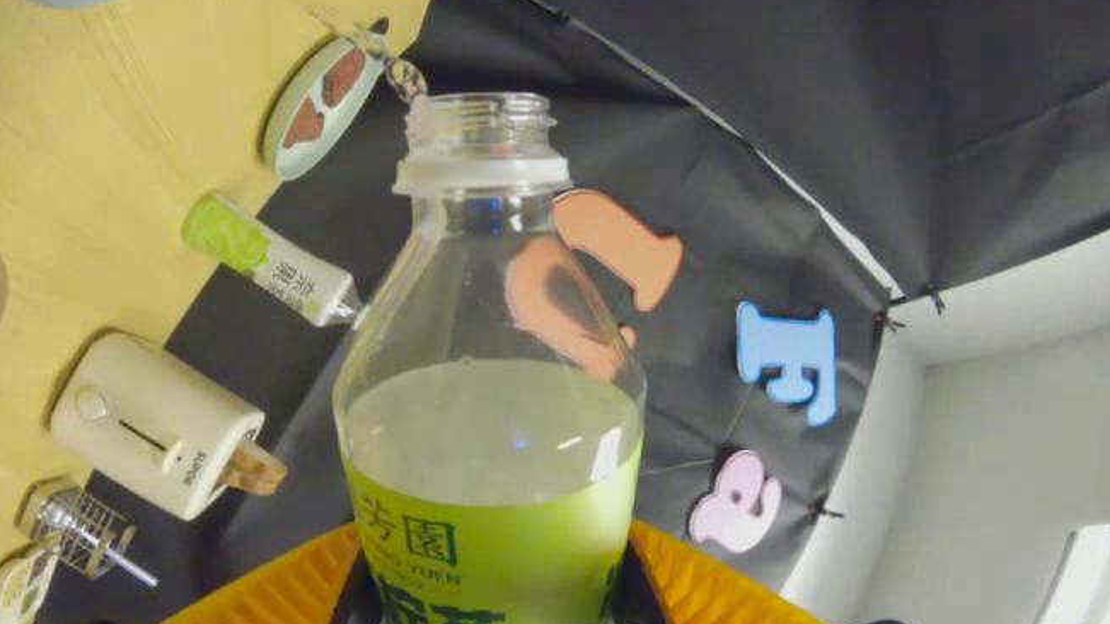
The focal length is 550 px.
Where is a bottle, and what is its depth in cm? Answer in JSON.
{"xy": [485, 396], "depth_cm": 9.2}
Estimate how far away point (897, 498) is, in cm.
174.6
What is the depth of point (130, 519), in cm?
62.9
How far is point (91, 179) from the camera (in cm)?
33.4
